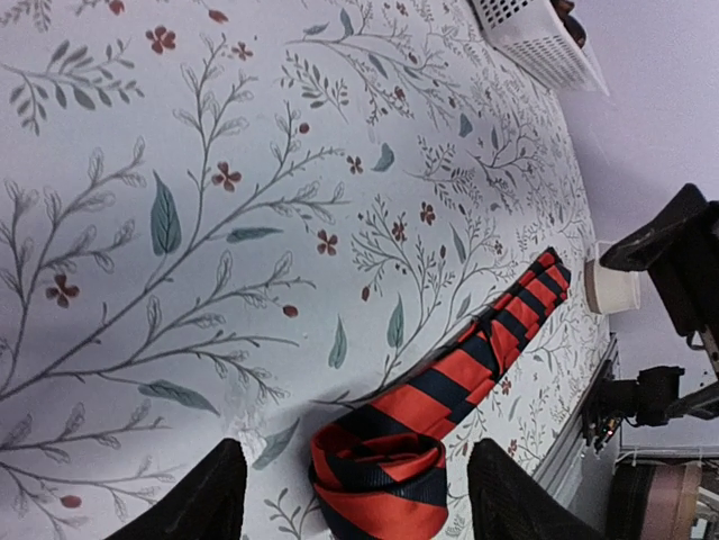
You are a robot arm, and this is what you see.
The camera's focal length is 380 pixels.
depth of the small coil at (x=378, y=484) Its depth is about 0.140 meters.
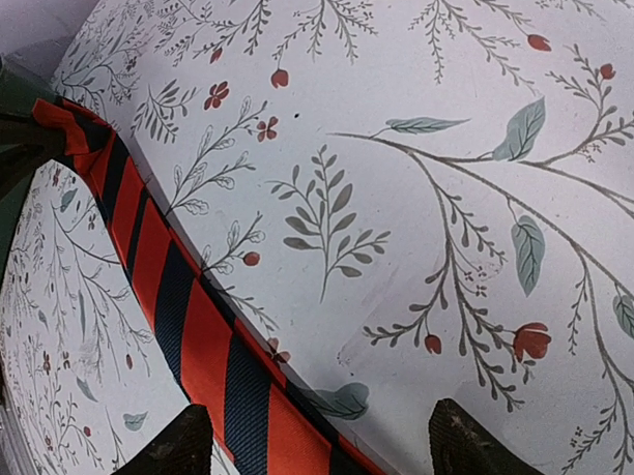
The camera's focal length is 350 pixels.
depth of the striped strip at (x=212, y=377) Its depth is about 0.127 meters.
